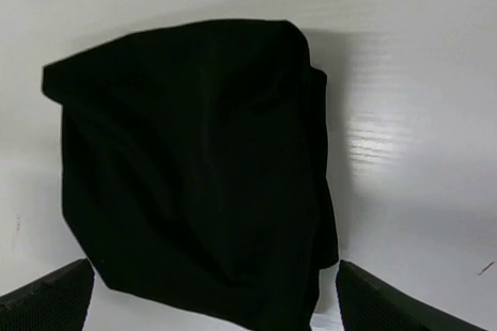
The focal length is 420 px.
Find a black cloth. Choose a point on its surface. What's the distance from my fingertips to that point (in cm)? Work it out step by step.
Where the fingertips would meet: pixel (213, 269), depth: about 14.9 cm
Black cloth: pixel (197, 203), depth: about 28.7 cm
Ahead = object depth - fingertip depth = 28.7 - 14.9 = 13.8 cm
Right of the fingertips: about -1.6 cm
Down from the fingertips: about -2.8 cm
Straight-line distance = sqrt(ahead^2 + right^2 + down^2) = sqrt(13.8^2 + (-1.6)^2 + (-2.8)^2) = 14.2 cm
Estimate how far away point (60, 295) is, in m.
0.122
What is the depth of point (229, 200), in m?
0.261
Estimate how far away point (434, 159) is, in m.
0.245
